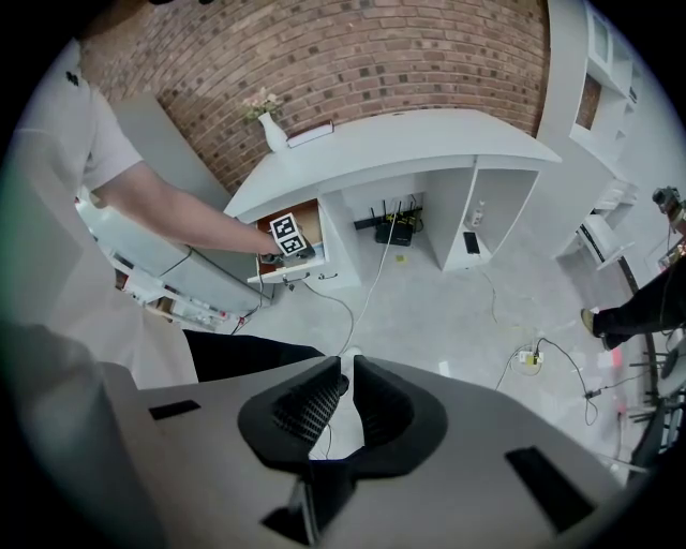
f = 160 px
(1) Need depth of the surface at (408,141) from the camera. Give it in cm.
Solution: Looks like 44.2 cm.
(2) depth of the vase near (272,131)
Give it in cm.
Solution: Around 66.9 cm.
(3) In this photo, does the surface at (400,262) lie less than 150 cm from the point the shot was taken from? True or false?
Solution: True
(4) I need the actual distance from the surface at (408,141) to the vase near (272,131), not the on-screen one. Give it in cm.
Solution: roughly 71.0 cm
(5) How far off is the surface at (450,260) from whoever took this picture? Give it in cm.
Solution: Close to 91.0 cm.
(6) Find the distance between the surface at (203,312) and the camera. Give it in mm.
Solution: 1160 mm or so.
